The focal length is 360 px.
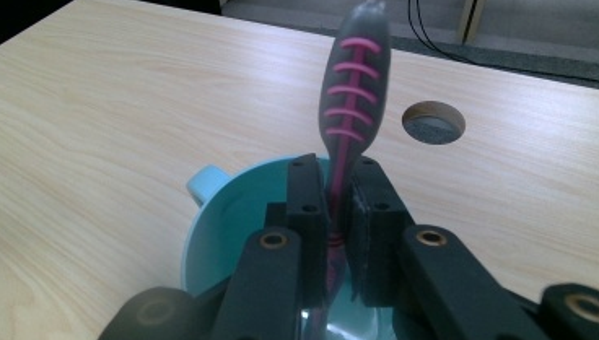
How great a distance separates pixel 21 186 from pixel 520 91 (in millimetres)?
437

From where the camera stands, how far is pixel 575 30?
4.317ft

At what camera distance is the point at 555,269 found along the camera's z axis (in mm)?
210

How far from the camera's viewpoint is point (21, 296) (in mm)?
241

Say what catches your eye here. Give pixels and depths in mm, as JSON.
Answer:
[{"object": "mug", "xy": [223, 212], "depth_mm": 154}, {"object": "toothbrush", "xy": [352, 82], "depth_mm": 81}]

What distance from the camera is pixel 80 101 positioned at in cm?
36.8

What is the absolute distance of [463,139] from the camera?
0.276 meters

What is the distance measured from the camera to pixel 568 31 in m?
1.317

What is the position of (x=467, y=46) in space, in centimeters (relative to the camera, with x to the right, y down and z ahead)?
(64.9, -47.7, 134.6)

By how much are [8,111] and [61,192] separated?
160 mm

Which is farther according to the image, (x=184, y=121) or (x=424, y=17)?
(x=424, y=17)

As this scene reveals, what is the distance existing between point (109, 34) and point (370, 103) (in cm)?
47.5

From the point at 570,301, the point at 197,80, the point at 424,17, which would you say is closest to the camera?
the point at 570,301

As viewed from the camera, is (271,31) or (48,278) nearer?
(48,278)

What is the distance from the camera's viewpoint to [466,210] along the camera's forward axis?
9.44 inches

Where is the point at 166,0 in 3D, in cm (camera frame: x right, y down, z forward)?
(-53.3, -68.2, 140.1)

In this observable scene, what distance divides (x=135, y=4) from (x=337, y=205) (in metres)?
0.526

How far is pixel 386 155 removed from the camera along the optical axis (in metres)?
0.277
